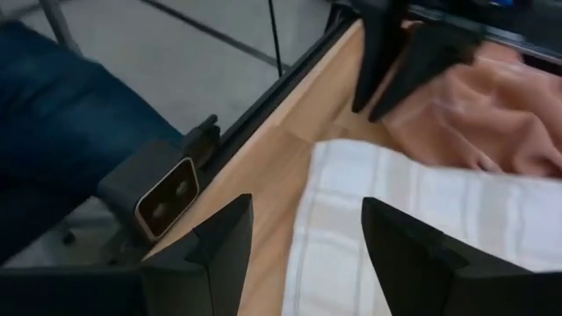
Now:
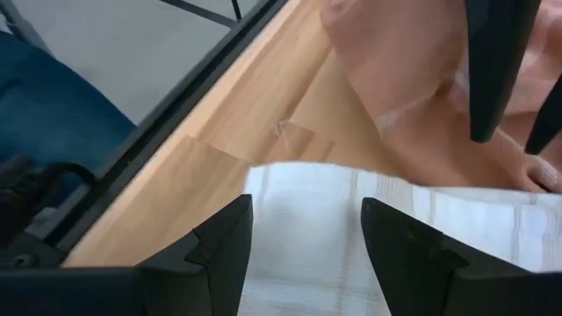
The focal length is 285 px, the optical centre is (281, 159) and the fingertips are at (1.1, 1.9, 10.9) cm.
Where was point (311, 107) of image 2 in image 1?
[348, 115]
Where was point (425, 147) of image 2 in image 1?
[420, 142]
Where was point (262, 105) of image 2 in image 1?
[317, 111]
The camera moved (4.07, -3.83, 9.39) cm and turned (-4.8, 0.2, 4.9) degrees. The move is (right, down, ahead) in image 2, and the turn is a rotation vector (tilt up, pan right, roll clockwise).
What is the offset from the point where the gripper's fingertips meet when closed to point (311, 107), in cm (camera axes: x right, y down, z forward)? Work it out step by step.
Same point in image 1: (348, 115)
Lens distortion: small
With the camera's turn undone = (348, 115) rotated by (4.8, -0.2, -4.9) degrees = (343, 85)
Parallax in x = 343 - 311 = 32 px
Pixels from centre = 343 - 281 = 62 px
Depth = (focal length · move right - pixels from centre · move ahead) / parallax = (285 · 4.07 - 62 · 9.39) / 32 = (1159.95 - 582.18) / 32 = 577.77 / 32 = 18.1 cm
Right of the camera = (x - centre x) · depth / focal length = (311 - 281) · 18.1 / 285 = 1.9 cm
Down from the camera = (y - centre y) · depth / focal length = (107 - 159) · 18.1 / 285 = -3.3 cm
From the fingertips = (right, down, depth) - fingertips = (1.9, -3.3, 18.1) - (1.1, 1.9, 10.9) = (0.8, -5.2, 7.2) cm
Is that point where the fingertips would close? no
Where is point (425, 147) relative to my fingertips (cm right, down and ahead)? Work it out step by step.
Same point in image 1: (420, 142)
Lens distortion: small
With the camera's turn undone = (420, 142) rotated by (4.8, -0.2, -4.9) degrees = (417, 106)
Parallax in y = 106 - 147 = -41 px
Pixels from centre = 106 - 159 = -53 px
Depth = (focal length · move down - pixels from centre · move ahead) / parallax = (285 · (-3.83) - (-53) · 9.39) / (-41) = (-1091.55 - (-497.67)) / (-41) = -593.88 / (-41) = 14.5 cm
Right of the camera = (x - centre x) · depth / focal length = (425 - 281) · 14.5 / 285 = 7.3 cm
Down from the camera = (y - centre y) · depth / focal length = (147 - 159) · 14.5 / 285 = -0.6 cm
From the fingertips = (right, down, depth) - fingertips = (7.3, -0.6, 14.5) - (1.1, 1.9, 10.9) = (6.2, -2.5, 3.6) cm
Is that point where the fingertips would close? no
